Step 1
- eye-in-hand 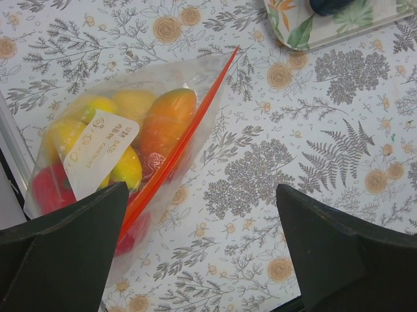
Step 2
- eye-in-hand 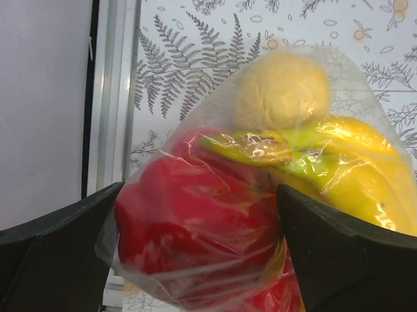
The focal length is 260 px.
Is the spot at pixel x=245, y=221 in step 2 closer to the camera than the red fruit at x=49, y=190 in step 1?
Yes
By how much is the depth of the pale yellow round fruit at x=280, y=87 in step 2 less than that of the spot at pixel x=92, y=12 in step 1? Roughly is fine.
17 centimetres
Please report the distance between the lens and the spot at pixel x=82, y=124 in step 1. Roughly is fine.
Approximately 23 centimetres
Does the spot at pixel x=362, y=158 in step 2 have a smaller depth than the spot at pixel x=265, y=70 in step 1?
Yes
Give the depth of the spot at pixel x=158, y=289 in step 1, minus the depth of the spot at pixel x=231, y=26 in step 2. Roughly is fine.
15 centimetres
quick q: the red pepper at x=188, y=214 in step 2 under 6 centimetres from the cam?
No
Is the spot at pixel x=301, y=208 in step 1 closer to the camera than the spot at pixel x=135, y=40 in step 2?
Yes
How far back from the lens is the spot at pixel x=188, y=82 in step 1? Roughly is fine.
Approximately 38 centimetres
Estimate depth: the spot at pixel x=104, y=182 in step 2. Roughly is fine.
Approximately 29 centimetres
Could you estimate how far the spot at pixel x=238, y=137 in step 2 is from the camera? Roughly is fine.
Approximately 14 centimetres
